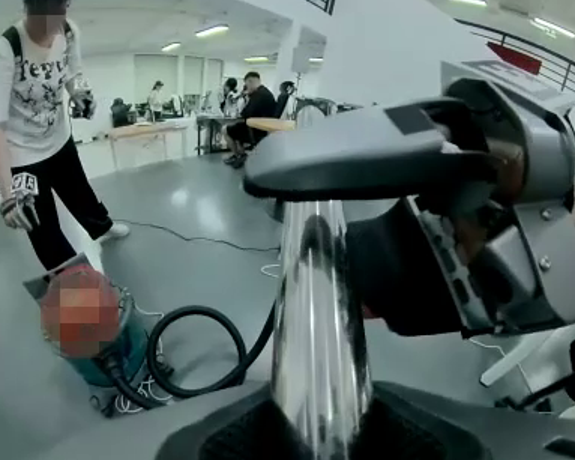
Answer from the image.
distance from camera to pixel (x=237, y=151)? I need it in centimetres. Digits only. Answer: 315
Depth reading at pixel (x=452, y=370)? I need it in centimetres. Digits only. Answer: 87
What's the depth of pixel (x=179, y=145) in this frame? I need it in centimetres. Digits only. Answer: 331
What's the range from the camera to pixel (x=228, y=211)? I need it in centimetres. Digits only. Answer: 205
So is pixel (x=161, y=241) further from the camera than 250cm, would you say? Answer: nope
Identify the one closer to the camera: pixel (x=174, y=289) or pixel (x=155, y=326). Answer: pixel (x=155, y=326)
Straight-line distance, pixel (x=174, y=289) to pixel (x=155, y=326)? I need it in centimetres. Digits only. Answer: 46
